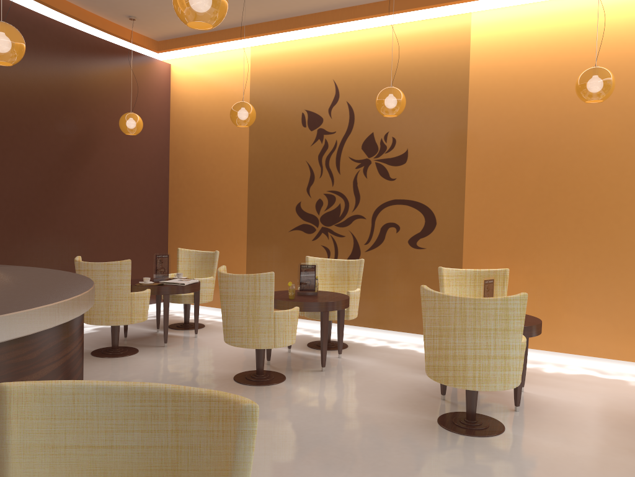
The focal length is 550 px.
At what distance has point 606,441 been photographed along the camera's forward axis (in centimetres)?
378

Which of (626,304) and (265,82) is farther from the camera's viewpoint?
(265,82)

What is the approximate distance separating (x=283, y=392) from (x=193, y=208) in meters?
4.41

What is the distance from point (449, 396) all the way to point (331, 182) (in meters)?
3.42

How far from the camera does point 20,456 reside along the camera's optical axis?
1.47m

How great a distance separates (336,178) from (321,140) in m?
0.55

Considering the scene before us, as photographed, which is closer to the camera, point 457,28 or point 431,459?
point 431,459

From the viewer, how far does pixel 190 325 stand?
23.7ft

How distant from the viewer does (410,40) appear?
21.8 feet

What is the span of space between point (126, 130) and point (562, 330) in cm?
572

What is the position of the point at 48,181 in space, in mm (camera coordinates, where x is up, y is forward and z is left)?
(689, 6682, 3274)

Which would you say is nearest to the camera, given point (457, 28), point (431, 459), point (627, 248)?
point (431, 459)

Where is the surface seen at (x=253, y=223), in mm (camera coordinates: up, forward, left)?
(208, 7836, 906)

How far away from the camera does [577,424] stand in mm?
4087

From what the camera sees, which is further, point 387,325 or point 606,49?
point 387,325

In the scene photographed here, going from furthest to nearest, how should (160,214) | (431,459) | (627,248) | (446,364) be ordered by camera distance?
(160,214), (627,248), (446,364), (431,459)

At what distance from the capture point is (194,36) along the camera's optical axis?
7725 mm

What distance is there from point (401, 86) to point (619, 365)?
155 inches

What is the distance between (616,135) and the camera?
5626 mm

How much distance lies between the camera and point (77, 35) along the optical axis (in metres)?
7.00

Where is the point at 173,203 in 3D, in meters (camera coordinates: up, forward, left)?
(0.55, 8.57, 2.25)

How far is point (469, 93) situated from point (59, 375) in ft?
17.6

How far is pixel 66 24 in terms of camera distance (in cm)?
684
